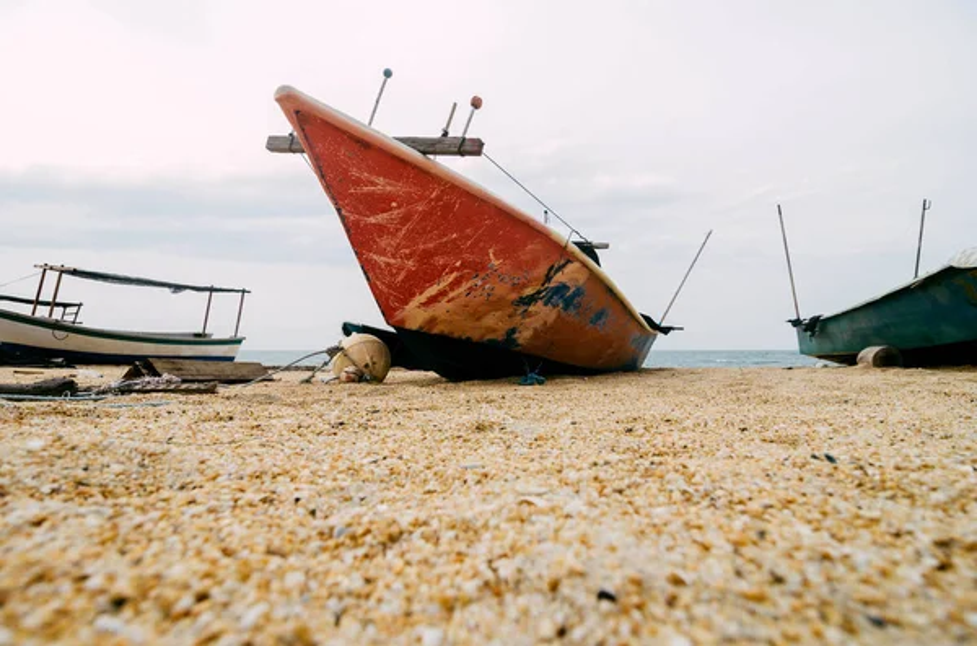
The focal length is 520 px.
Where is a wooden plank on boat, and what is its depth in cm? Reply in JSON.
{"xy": [407, 140], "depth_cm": 324.3}
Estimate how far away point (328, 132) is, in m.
2.75
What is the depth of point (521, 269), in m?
3.24
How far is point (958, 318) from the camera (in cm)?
382.4
